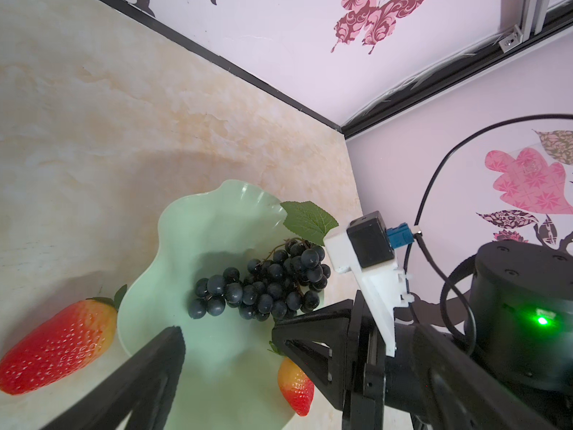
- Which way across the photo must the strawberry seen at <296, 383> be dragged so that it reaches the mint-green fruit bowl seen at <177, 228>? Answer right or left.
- Left
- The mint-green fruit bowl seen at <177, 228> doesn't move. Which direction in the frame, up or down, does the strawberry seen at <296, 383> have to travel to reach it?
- Up
